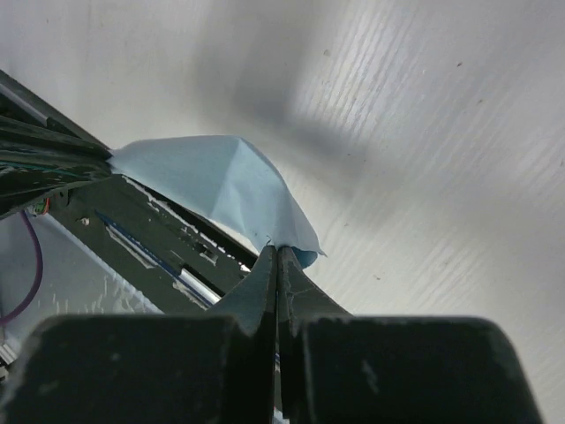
Could you estimate how far the surface at [125, 24] is from the camera?
A: 26 cm
B: 112 cm
C: 54 cm
D: 234 cm
A
how far the surface at [395, 94] from the surface at [276, 49]
A: 16 cm
B: 11 cm
C: 8 cm
D: 22 cm
C
Compute the norm of the vector from the surface at [555, 223] to the surface at [404, 306].
A: 24 cm
B: 15 cm
C: 6 cm
D: 9 cm
D
distance from the surface at [538, 76] to the surface at [309, 180]?
A: 9 cm
B: 6 cm
C: 13 cm
C
Looking at this photo, would you say the surface at [309, 180] is nearer to the camera than the surface at [538, 76]?
A: No
B: Yes
A
Guess how far the surface at [395, 94] is from the lens.
A: 18 cm
B: 5 cm
C: 10 cm
A
